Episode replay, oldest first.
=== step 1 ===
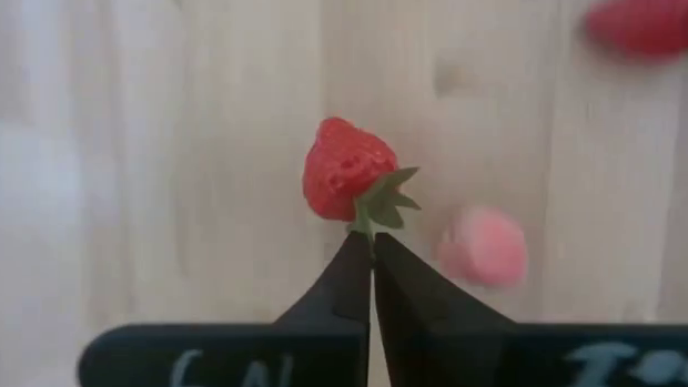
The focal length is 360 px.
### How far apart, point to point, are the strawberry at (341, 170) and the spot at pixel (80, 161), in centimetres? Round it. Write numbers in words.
Fourteen centimetres.

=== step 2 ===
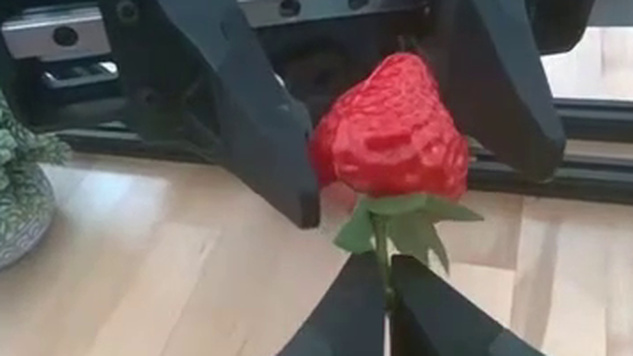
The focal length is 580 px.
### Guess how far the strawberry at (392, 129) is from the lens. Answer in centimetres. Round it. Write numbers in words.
Ten centimetres.

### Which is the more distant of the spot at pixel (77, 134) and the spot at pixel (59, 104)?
The spot at pixel (77, 134).

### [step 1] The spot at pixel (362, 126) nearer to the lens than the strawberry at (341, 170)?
No.

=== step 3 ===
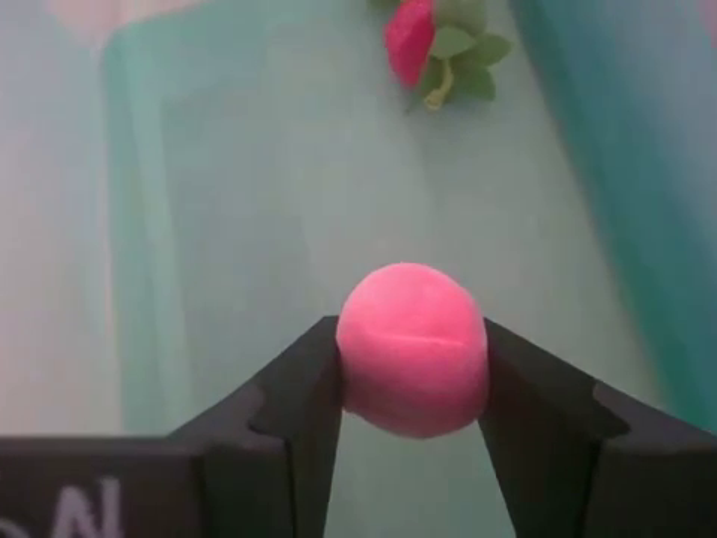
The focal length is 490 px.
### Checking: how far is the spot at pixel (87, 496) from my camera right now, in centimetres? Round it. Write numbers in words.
Three centimetres.

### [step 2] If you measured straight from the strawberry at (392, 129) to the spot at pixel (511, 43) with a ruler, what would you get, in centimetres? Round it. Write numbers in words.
Four centimetres.

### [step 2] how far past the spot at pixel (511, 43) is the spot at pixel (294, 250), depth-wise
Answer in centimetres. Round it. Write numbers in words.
Twenty-four centimetres.

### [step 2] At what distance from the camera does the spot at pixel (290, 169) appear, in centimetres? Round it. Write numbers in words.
Eleven centimetres.

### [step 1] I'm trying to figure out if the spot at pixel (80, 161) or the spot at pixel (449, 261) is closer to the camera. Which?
The spot at pixel (449, 261).

